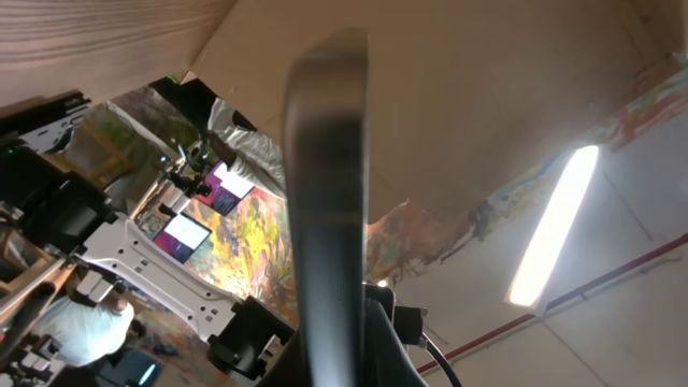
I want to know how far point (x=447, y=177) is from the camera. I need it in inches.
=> About 36.4 inches
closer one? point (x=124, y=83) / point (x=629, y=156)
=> Point (x=124, y=83)
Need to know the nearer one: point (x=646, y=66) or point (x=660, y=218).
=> Point (x=646, y=66)
